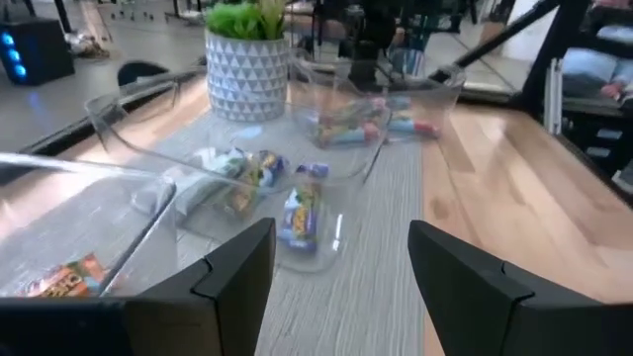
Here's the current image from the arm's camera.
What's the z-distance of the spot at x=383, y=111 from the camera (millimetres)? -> About 510 millimetres.
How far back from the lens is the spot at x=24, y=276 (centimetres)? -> About 25.3 centimetres.
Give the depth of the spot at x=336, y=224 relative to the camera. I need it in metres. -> About 0.335 metres.
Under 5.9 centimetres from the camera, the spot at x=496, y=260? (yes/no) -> No.
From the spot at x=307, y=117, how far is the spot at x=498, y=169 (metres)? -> About 0.314 metres.
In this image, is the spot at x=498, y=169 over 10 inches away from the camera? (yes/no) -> Yes.
